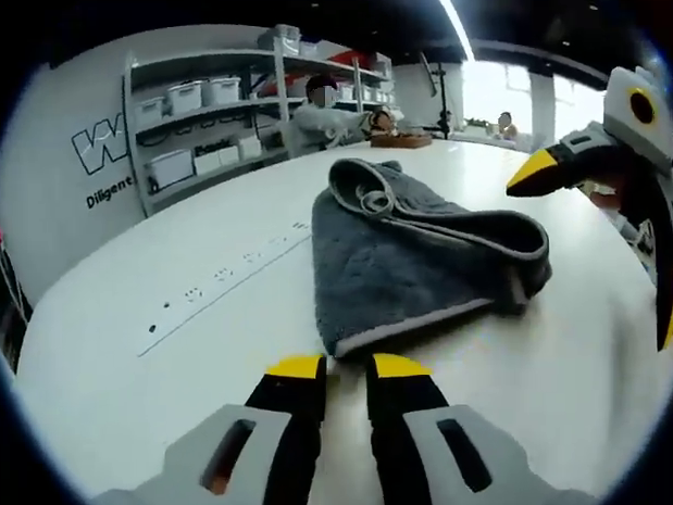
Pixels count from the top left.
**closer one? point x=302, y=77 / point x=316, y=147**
point x=316, y=147

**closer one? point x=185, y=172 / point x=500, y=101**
point x=185, y=172

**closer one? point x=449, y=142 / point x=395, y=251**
point x=395, y=251

